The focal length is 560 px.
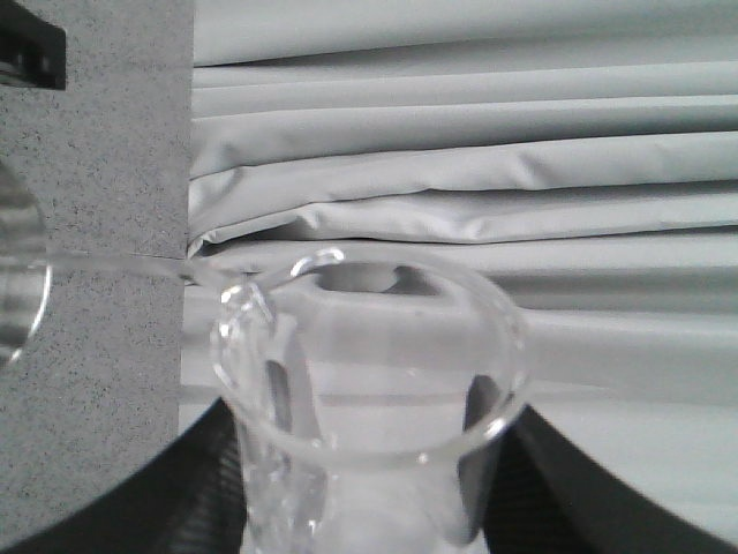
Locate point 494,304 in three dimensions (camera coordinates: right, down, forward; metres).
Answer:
(0.130, 0.043, 0.610)

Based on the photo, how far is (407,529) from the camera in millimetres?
96

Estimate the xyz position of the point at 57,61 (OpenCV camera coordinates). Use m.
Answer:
(-0.095, -0.061, 0.170)

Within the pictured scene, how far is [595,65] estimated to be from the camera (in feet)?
1.884

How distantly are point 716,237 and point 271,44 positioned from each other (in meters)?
0.480

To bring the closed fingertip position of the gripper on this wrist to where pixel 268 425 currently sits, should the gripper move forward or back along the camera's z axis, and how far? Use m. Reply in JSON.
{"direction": "back", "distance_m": 0.022}

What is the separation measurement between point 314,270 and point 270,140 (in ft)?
1.543

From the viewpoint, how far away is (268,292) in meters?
0.106

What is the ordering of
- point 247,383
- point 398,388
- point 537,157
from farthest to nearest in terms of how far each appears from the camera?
1. point 537,157
2. point 398,388
3. point 247,383

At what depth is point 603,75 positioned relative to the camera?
54.5 cm

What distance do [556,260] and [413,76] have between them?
0.743ft

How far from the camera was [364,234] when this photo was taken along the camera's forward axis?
555 mm

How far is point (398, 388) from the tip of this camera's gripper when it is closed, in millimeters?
18

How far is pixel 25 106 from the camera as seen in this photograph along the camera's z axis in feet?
1.220

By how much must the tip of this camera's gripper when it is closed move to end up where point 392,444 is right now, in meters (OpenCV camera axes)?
(0.004, 0.011, 0.019)

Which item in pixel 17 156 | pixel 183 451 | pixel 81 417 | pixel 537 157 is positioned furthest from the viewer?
pixel 537 157

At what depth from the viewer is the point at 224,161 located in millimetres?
605

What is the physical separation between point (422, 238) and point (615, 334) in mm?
204

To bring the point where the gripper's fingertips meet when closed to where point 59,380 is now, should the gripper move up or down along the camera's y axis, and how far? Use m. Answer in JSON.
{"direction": "down", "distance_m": 0.051}

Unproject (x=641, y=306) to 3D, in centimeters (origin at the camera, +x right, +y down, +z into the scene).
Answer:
(26.2, 4.1, 55.6)

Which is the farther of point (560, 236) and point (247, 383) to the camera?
point (560, 236)

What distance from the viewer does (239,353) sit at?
10.2 cm

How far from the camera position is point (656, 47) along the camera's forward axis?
567 millimetres

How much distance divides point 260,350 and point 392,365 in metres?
0.038

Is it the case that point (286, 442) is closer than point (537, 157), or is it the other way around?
point (286, 442)

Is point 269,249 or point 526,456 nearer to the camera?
point 526,456

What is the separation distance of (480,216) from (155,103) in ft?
1.067
